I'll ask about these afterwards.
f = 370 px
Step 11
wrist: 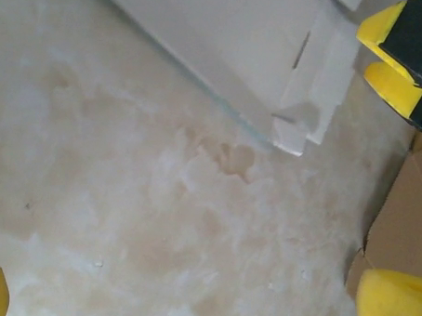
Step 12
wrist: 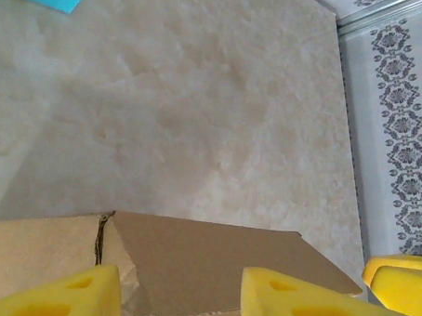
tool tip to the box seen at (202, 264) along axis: 0.051 m.
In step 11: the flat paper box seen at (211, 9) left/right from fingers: 0.021 m to the right.
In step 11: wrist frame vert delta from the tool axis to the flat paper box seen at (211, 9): 0.050 m up.
